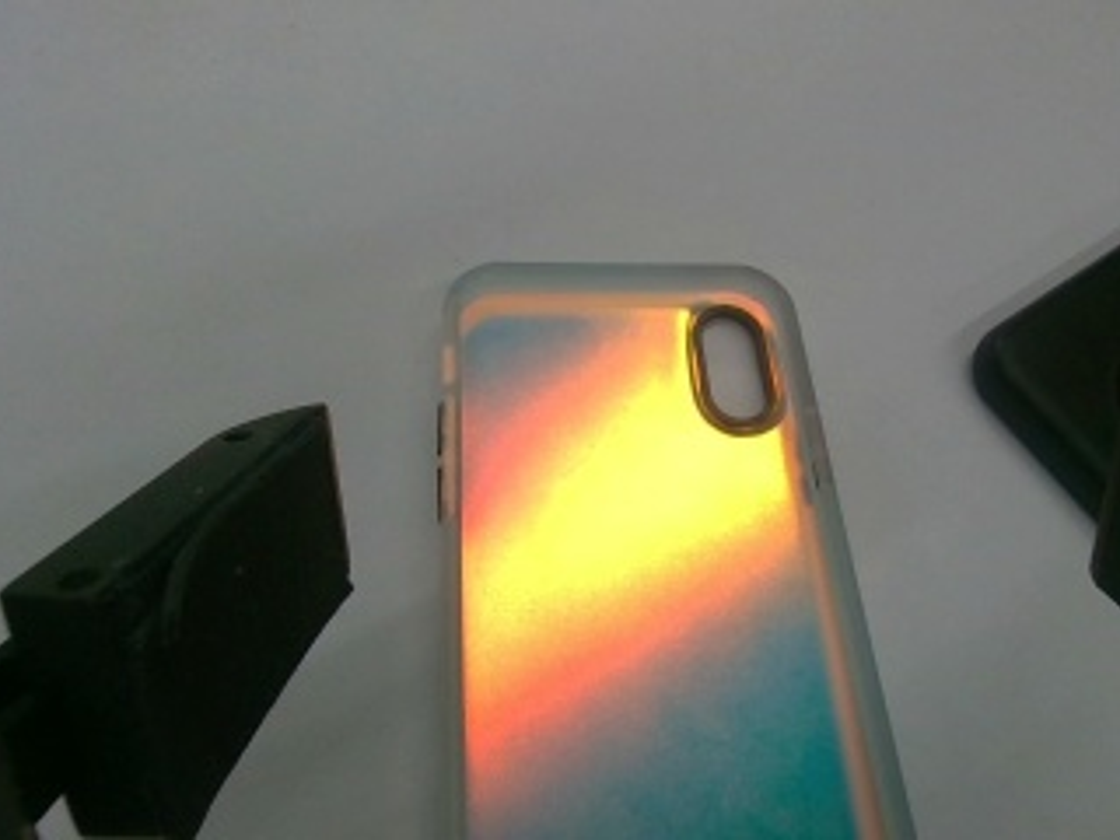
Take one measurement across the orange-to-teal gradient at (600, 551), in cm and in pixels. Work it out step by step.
Actual span: about 7.9 cm
Edge pixels: (446, 551), (848, 551)
Apparent span = 848 - 446 = 402 px
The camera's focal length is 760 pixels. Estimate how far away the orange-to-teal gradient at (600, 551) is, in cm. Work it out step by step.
Distance from the camera = focal length * actual span / apparent span = 760 * 7.9 / 402 = 14.9 cm
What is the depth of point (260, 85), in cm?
18.4
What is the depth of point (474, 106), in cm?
19.3
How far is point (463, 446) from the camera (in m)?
0.149
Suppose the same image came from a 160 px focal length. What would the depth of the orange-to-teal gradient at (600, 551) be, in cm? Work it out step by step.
Distance from the camera = focal length * actual span / apparent span = 160 * 7.9 / 402 = 3.1 cm
